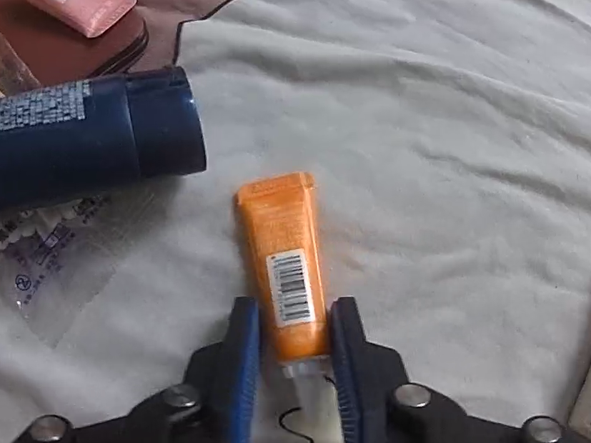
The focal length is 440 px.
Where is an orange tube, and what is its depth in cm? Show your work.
Position in the image: (278, 208)
Endpoints: (254, 276), (319, 262)
Size in pixels = √((319 − 254)² + (276 − 262)²) = 66 px
Actual size ≈ 1.9 cm
Distance from the camera = focal length × actual size ÷ size in pixels = 440 × 1.9 ÷ 66 = 12.7 cm
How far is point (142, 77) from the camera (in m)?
0.116
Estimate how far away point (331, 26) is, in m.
0.165
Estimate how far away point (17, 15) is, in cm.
15.6
